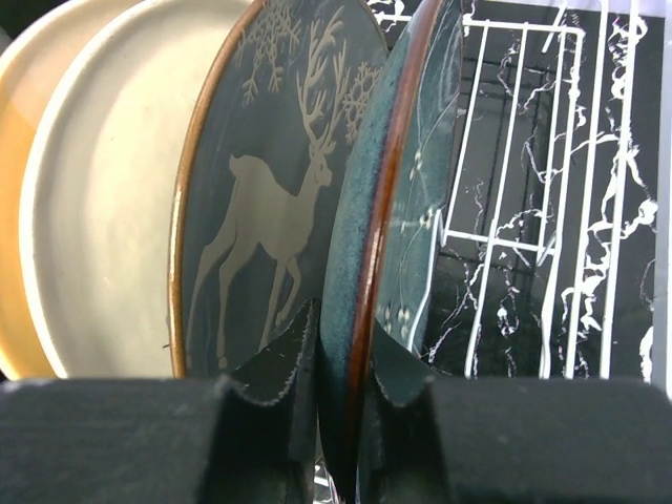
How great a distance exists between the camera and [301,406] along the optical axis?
0.255 feet

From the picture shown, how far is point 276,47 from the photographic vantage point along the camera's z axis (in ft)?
0.43

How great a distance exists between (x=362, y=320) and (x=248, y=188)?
0.07m

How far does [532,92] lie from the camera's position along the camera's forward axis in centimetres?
33.4

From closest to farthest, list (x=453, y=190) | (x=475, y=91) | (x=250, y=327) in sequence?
(x=250, y=327) → (x=453, y=190) → (x=475, y=91)

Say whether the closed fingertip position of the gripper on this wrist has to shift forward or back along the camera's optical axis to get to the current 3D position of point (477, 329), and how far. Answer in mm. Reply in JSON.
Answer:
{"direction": "forward", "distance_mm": 133}

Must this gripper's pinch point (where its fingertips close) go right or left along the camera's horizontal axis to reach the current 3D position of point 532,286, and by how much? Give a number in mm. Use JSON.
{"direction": "right", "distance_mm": 137}

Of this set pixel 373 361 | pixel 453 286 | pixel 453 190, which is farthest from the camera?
pixel 453 190

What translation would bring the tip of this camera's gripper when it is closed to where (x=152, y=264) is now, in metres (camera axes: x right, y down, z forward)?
(-0.070, -0.016, 0.007)

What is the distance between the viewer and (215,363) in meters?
0.13

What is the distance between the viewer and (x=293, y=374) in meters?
0.08

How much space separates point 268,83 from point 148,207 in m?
0.06

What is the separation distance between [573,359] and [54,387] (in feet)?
0.98

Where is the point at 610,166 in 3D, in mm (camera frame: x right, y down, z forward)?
(205, -68, 308)

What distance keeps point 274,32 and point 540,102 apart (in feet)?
0.92

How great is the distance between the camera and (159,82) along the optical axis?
14.8 cm

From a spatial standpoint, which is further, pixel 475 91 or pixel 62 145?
pixel 475 91

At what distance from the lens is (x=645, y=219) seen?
29.2 centimetres

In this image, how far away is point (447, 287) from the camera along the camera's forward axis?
11.56 inches

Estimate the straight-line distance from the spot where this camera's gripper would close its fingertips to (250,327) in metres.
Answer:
0.03

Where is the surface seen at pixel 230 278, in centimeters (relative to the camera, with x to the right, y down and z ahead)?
(-3.6, 0.7, 13.5)

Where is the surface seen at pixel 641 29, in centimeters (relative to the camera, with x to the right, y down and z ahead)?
(25.3, -19.0, 34.2)

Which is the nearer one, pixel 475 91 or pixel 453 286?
pixel 453 286

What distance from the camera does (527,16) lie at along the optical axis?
13.91 inches

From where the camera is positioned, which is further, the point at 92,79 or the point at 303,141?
the point at 303,141

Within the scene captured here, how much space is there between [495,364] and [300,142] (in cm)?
19.9

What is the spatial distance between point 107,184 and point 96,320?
0.05 metres
